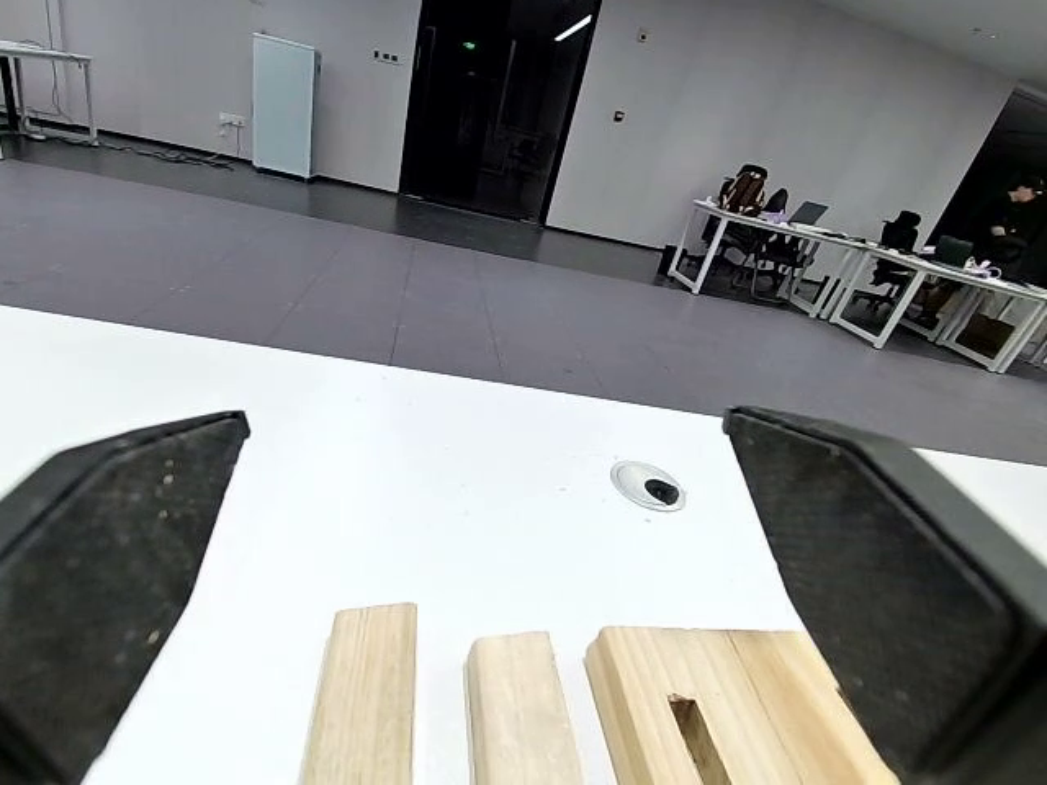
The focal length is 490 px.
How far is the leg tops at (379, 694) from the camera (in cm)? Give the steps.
True size ≈ 3.9 cm
Endpoints: (316, 692), (414, 696)
Size in pixels = √((414 − 316)² + (696 − 692)²) = 98 px
Distance from the camera = focal length × true size ÷ size in pixels = 490 × 3.9 ÷ 98 = 19.5 cm
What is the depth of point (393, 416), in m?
0.426
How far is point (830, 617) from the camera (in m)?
0.069
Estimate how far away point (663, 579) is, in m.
0.325
